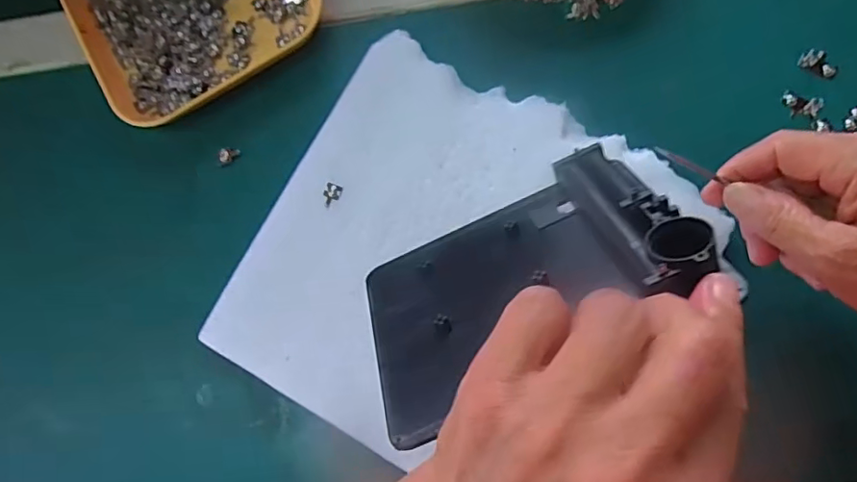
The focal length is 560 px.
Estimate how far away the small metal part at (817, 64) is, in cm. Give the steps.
Edges: (800, 55), (838, 73)
Physical size: about 2.3 cm
Size in the image = sqrt((838 - 800)^2 + (73 - 55)^2) = 42 px
Distance = focal length * physical size / size in the image = 560 * 2.3 / 42 = 30.7 cm
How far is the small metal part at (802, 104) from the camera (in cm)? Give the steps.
Edges: (780, 99), (823, 108)
Physical size: about 2.4 cm
Size in the image = sqrt((823 - 780)^2 + (108 - 99)^2) = 44 px
Distance = focal length * physical size / size in the image = 560 * 2.4 / 44 = 30.5 cm
